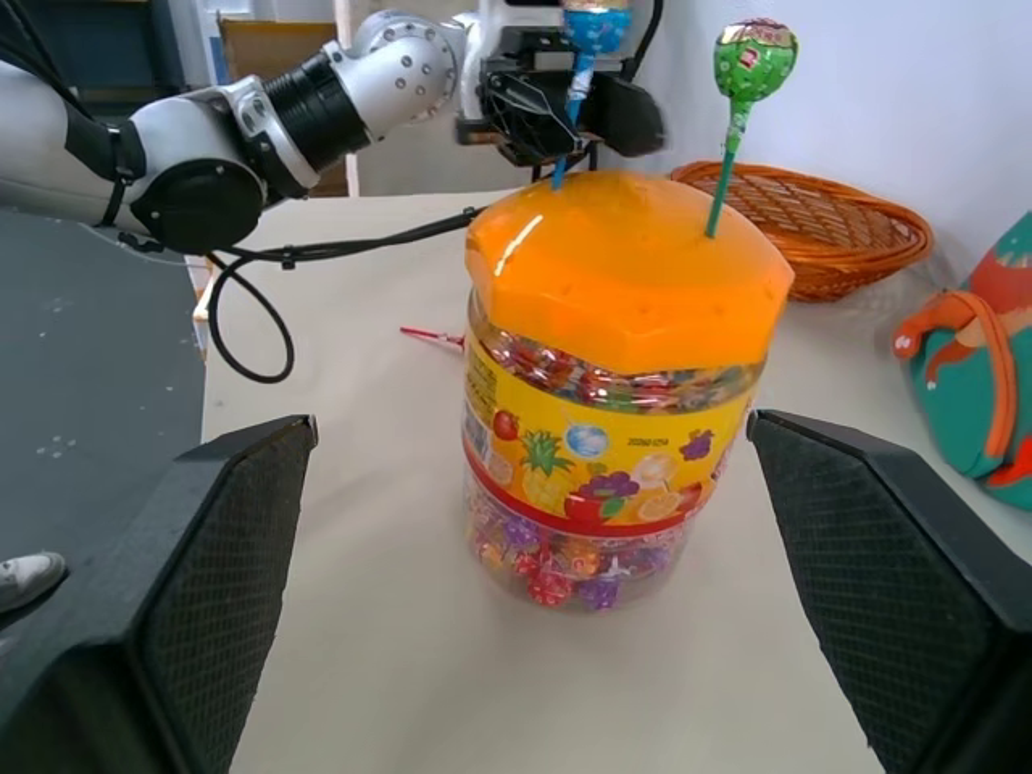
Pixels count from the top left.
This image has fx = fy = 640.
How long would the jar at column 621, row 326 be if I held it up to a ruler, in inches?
8.7in
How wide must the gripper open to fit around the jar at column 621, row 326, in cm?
12.6cm
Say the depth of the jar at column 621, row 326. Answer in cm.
23.4cm
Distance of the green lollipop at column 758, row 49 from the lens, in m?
0.211m
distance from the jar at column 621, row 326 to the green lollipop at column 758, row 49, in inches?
4.0in
